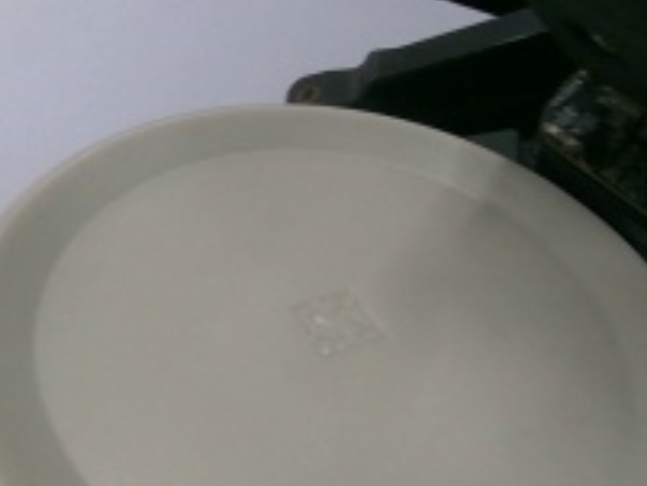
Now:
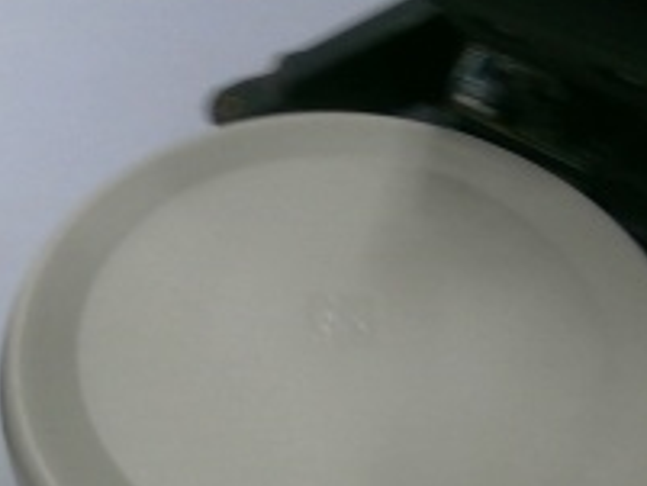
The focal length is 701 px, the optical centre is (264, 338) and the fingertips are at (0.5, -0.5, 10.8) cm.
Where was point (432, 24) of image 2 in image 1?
[537, 39]
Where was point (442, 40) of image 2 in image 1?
[549, 65]
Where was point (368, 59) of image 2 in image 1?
[460, 69]
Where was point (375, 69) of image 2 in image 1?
[467, 84]
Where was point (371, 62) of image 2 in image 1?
[463, 74]
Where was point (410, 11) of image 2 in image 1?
[515, 20]
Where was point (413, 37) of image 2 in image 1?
[513, 51]
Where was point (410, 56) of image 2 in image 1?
[509, 77]
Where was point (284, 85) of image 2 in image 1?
[364, 82]
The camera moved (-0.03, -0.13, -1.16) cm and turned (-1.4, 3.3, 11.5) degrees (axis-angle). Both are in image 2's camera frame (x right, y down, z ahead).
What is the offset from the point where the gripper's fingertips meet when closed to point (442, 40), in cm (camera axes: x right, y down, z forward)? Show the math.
Same point in image 1: (549, 65)
Lens distortion: small
Without the rotation = (549, 65) rotated by (1.4, -3.3, -11.5) degrees = (445, 3)
Shift in y = 3 - 40 = -37 px
Pixels from centre = 3 - 338 = -335 px
Depth = (focal length · move down - pixels from centre · move ahead) / shift = (701 · (-0.13) - (-335) · (-1.16)) / (-37) = (-91.13 - 388.6) / (-37) = -479.73 / (-37) = 13.0 cm
Right of the camera = (x - centre x) · depth / focal length = (442 - 264) · 13.0 / 701 = 3.3 cm
Down from the camera = (y - centre y) · depth / focal length = (40 - 338) · 13.0 / 701 = -5.5 cm
From the fingertips = (right, down, depth) - fingertips = (3.3, -5.5, 13.0) - (0.5, -0.5, 10.8) = (2.8, -5.0, 2.2) cm
Between the fingers? no
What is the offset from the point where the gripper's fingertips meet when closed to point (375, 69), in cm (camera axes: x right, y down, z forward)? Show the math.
Same point in image 1: (467, 84)
Lens distortion: small
Without the rotation = (467, 84) rotated by (1.4, -3.3, -11.5) degrees = (370, 37)
Shift in y = 37 - 69 = -32 px
Pixels from centre = 37 - 338 = -301 px
Depth = (focal length · move down - pixels from centre · move ahead) / shift = (701 · (-0.13) - (-301) · (-1.16)) / (-32) = (-91.13 - 349.16) / (-32) = -440.29 / (-32) = 13.8 cm
Right of the camera = (x - centre x) · depth / focal length = (375 - 264) · 13.8 / 701 = 2.2 cm
Down from the camera = (y - centre y) · depth / focal length = (69 - 338) · 13.8 / 701 = -5.3 cm
From the fingertips = (right, down, depth) - fingertips = (2.2, -5.3, 13.8) - (0.5, -0.5, 10.8) = (1.7, -4.8, 3.0) cm
Between the fingers? no
